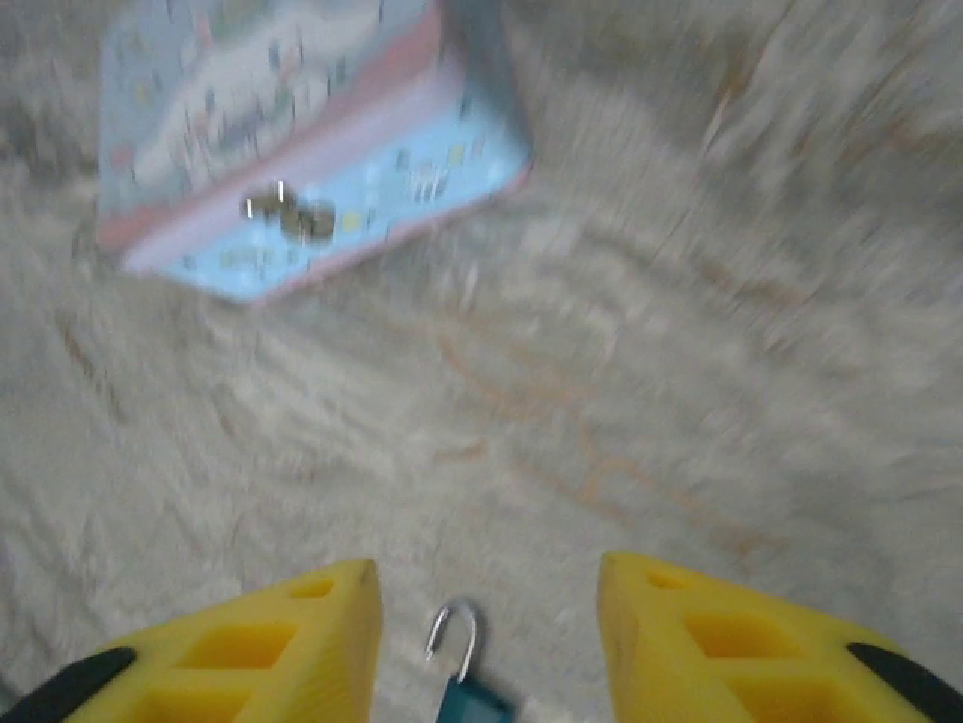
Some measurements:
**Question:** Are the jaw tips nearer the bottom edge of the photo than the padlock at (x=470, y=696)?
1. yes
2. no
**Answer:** 2

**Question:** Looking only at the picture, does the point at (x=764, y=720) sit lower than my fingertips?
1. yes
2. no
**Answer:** 1

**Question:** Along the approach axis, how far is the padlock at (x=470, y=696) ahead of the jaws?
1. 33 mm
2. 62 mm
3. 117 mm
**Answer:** 2

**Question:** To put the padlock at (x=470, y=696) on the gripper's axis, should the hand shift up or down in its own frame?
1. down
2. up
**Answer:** 1

